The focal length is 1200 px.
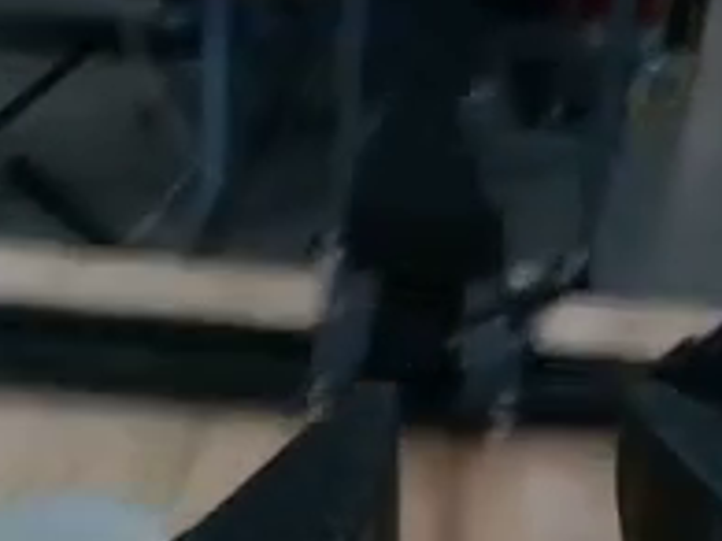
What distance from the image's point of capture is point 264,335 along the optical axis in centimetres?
77.4

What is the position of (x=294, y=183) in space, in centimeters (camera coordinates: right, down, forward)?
(-18.5, -24.7, 340.7)

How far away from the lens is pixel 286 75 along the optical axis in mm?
3554

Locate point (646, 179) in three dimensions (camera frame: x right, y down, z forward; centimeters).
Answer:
(81.7, -26.0, 339.1)

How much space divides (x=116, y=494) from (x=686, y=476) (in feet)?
1.901

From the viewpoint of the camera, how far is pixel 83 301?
0.825 meters

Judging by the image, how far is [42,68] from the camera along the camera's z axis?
4.235 m

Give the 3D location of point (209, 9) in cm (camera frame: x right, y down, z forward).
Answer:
(-40.9, -71.0, 326.4)

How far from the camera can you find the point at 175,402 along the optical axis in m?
0.721

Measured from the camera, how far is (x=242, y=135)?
3516mm

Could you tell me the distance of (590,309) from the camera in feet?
2.813

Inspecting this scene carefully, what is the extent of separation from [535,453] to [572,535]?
0.076 m

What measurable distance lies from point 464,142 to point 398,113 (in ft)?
0.131

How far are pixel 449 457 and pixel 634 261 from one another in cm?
226.9

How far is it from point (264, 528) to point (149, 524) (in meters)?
0.308

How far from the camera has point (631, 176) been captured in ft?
11.203

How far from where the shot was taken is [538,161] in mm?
3268
